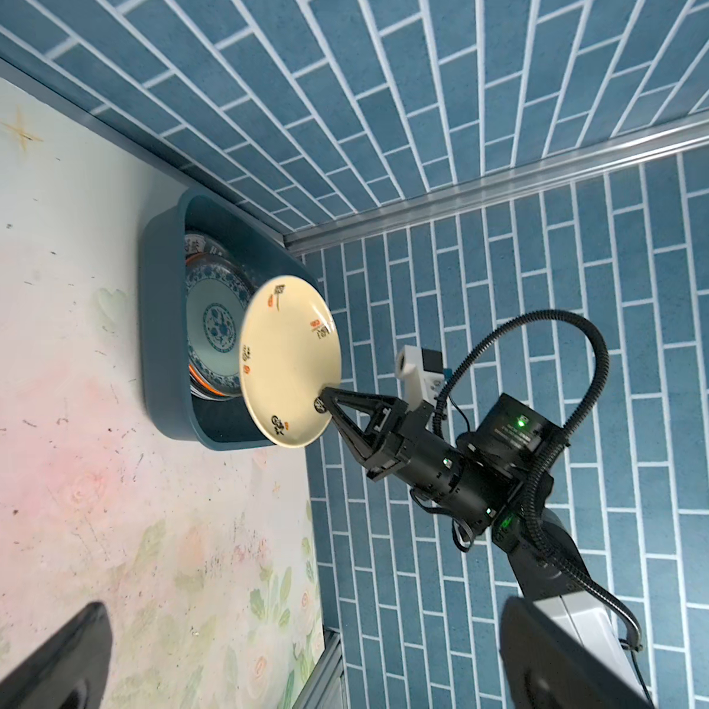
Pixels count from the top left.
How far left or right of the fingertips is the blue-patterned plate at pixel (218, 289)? Something like 10.1 cm to the left.
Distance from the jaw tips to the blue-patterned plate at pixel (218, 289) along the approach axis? 39.0 cm in the pointing direction.
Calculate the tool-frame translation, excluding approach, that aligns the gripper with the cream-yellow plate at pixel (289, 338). Shift 1.6 cm to the left and 5.4 cm down.
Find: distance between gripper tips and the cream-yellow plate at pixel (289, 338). I'd put it at 30.8 cm.
